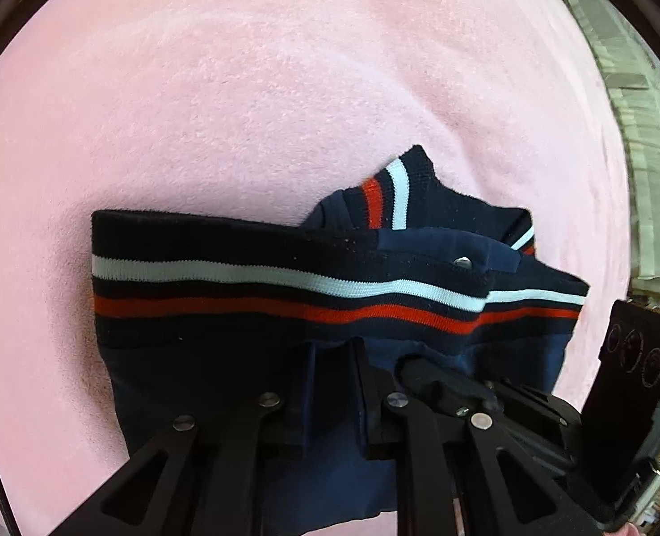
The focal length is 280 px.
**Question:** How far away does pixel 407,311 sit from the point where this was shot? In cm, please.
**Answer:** That's 11.9 cm.

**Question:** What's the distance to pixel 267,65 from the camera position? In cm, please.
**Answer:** Approximately 8.8 cm.

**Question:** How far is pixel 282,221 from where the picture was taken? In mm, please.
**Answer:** Pixel 282,221 sits about 99 mm away.

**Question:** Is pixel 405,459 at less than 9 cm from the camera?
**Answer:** Yes.

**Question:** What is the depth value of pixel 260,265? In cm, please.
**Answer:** Roughly 9.5 cm.

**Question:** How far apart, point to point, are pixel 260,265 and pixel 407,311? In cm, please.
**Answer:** ~6.7 cm

